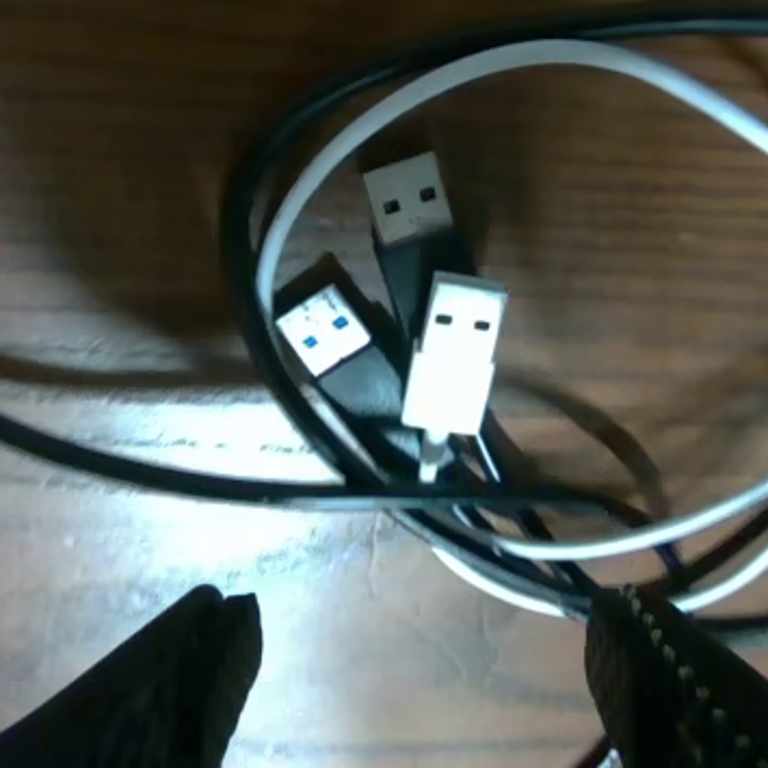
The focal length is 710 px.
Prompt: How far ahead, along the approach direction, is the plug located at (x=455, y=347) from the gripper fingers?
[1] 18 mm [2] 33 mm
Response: [2]

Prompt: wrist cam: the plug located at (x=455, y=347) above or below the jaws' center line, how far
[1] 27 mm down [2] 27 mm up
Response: [2]

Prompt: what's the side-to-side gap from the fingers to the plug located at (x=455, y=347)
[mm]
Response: 6 mm right

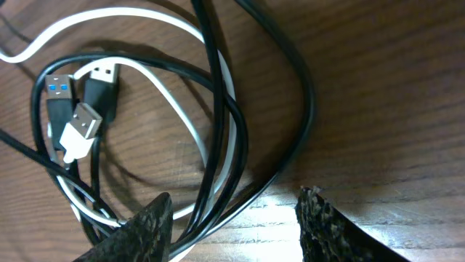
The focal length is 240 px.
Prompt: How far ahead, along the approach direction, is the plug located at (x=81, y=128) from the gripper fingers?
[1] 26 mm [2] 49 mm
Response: [1]

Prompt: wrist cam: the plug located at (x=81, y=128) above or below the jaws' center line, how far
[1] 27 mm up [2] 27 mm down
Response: [1]

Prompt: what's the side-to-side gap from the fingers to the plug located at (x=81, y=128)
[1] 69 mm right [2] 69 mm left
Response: [2]

